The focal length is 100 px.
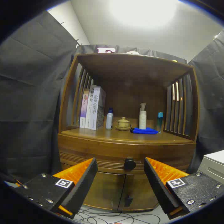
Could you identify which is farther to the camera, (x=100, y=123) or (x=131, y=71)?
(x=100, y=123)

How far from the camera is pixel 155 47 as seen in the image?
4.776 feet

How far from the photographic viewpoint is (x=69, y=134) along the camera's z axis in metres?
0.345

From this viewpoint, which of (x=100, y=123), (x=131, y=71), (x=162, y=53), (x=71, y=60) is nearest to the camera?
(x=131, y=71)

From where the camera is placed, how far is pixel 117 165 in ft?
0.987

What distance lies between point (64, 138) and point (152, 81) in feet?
2.003

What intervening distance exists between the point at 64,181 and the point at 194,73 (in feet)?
1.801

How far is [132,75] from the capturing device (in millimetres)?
560

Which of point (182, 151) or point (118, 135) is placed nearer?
point (182, 151)

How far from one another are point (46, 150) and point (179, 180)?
1.091 m

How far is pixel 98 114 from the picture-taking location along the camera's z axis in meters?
0.525

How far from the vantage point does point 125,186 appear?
11.26 inches

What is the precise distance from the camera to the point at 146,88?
2.231 ft

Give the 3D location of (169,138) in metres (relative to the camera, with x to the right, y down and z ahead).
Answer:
(0.245, 0.130, 0.374)

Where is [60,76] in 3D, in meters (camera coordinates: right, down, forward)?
(-0.602, -0.472, 0.990)

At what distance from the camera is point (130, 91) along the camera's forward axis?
687 millimetres

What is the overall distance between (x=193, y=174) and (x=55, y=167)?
1.240 m

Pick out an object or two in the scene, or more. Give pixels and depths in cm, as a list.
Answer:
- tall white pump bottle (142, 117): 58.4 cm
- folded blue cloth (144, 131): 49.1 cm
- slim teal bottle (160, 122): 56.8 cm
- wooden cabinet (68, 93): 37.1 cm
- squat lidded ceramic pot (123, 123): 55.3 cm
- drawer (106, 154): 30.9 cm
